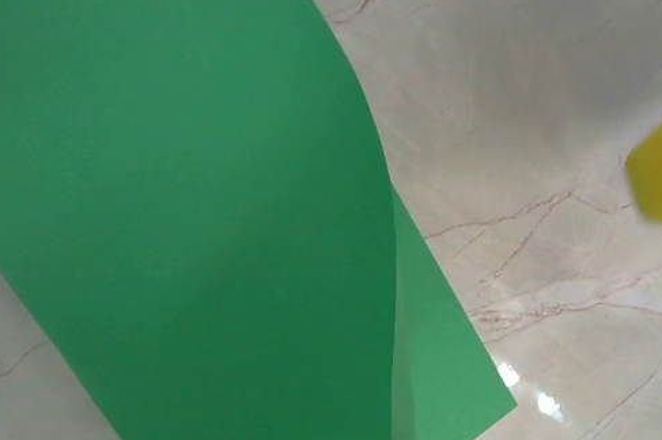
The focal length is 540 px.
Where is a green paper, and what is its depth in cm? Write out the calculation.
Location: (178, 190)
Opposite edges: (19, 295), (373, 125)
Size in pixels = sqrt((373 - 19)^2 + (295 - 125)^2) = 393 px
Physical size ≈ 9.9 cm
Depth = focal length * physical size / size in pixels = 540 * 9.9 / 393 = 13.6 cm
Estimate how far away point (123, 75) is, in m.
0.13
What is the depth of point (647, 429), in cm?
18.1
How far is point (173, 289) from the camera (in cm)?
13.5
